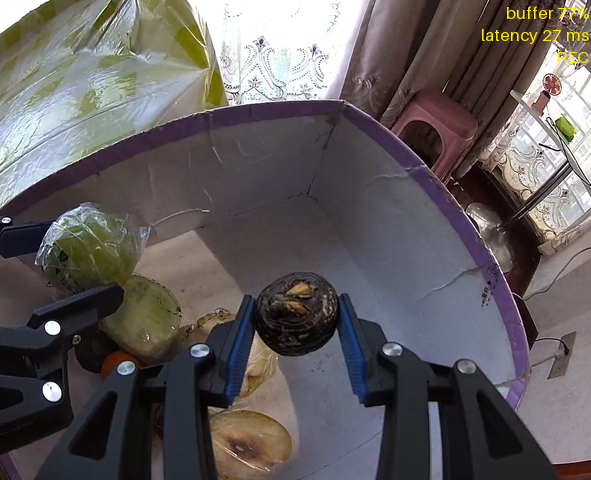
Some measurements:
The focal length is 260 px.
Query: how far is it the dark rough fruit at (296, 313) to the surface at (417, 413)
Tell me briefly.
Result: Around 0.06 m, point to point.
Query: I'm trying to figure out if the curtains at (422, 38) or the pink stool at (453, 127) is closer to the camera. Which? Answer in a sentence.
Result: The closer one is the curtains.
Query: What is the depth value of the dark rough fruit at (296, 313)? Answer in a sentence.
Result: I'd say 0.10 m.
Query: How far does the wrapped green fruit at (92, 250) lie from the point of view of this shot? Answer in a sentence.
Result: The depth is 0.09 m.
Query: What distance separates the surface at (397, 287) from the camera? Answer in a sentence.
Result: It's about 0.20 m away.
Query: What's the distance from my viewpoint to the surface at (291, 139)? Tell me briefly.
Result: About 0.18 m from the camera.
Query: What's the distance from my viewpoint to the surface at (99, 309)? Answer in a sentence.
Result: It's roughly 0.09 m from the lens.
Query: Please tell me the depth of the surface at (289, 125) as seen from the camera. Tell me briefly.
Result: Around 0.17 m.
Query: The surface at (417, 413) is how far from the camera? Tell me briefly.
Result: Looks like 0.05 m.
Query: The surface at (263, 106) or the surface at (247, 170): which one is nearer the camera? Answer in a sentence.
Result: I'd say the surface at (263, 106).
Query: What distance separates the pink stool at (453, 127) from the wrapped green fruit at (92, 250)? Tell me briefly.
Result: 1.02 m
